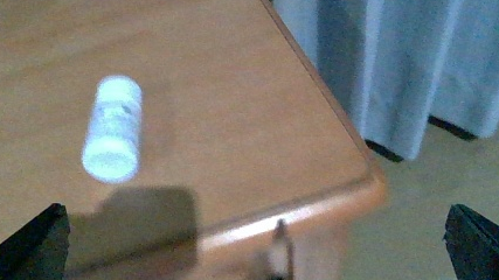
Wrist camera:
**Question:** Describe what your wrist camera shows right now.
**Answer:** A small, pale, rounded cylindrical object stands near the left side of a brown wooden surface with rounded edges. Pale blue-grey fabric hangs in folds behind it at the upper right, and dark gripper tips show at the lower corners.

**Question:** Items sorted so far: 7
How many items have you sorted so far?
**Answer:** You gave the count as 7 items sorted so far.

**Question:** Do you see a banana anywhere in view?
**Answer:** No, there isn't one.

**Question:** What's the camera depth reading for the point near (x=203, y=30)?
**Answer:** 0.359 m

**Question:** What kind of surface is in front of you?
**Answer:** It's a brown, wooden-looking tabletop with a rounded corner.

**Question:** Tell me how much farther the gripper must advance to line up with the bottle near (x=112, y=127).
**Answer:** 0.144 m

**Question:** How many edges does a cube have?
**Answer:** A cube has twelve edges.

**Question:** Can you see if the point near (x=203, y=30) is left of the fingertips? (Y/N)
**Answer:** Y

